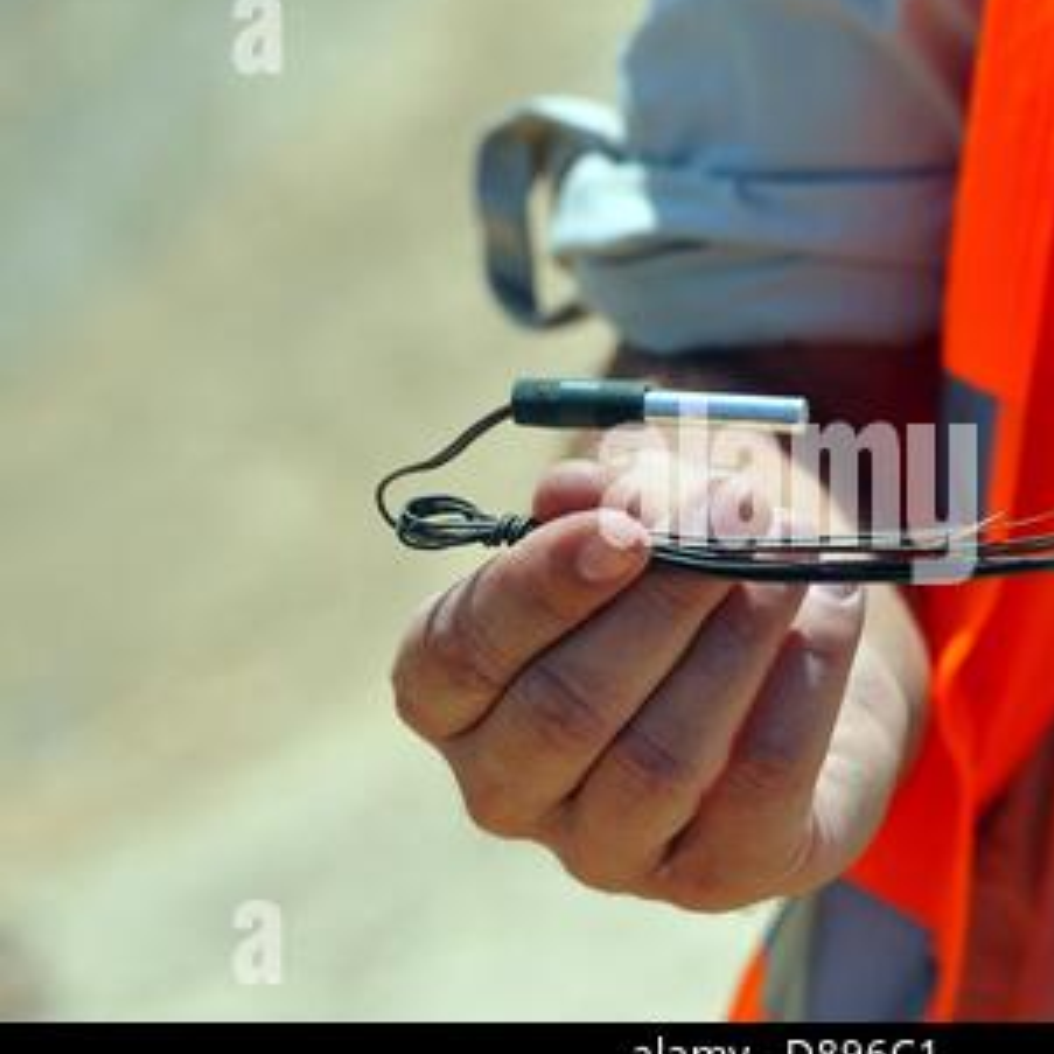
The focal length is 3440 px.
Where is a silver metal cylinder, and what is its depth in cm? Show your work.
Position in the image: (726, 411)
Opposite edges: (646, 404), (807, 418)
Apparent size = √((807 - 646)² + (418 - 404)²) = 162 px
Physical size ≈ 3.3 cm
Distance from the camera = focal length × physical size / apparent size = 3440 × 3.3 / 162 = 70.1 cm
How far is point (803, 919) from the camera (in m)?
0.98
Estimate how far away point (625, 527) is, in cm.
70.3
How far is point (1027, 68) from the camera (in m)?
0.86
